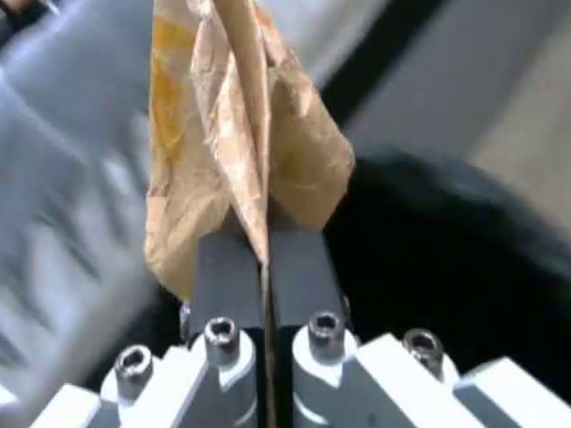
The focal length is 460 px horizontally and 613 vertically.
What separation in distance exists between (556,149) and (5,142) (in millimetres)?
787

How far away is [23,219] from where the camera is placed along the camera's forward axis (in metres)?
0.51

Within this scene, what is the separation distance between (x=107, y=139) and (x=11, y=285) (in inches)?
6.64

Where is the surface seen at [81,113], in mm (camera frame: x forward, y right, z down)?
(534, -249, -92)

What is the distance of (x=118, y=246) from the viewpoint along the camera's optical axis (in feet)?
1.81

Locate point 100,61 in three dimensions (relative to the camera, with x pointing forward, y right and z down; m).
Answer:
(0.541, -0.229, -0.141)

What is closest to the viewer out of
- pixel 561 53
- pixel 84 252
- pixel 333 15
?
pixel 84 252

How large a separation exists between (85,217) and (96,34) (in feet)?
0.56

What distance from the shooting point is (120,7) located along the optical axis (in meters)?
0.55

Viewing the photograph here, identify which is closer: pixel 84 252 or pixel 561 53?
pixel 84 252

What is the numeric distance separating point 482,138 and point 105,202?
68.0cm

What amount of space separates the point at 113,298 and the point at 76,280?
2.17 inches

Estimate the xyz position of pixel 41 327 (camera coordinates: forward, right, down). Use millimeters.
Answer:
(516, -285, 100)

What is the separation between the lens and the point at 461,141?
87.8 centimetres

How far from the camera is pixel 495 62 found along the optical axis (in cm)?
90.8

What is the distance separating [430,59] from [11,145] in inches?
26.46

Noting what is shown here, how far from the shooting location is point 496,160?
2.742 feet

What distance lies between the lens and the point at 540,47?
3.192ft

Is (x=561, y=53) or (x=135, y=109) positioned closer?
(x=135, y=109)

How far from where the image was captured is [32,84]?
1.690ft

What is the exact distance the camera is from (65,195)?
1.716ft

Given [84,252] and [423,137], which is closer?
[84,252]

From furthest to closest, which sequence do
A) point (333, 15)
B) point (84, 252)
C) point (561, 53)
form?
1. point (561, 53)
2. point (333, 15)
3. point (84, 252)
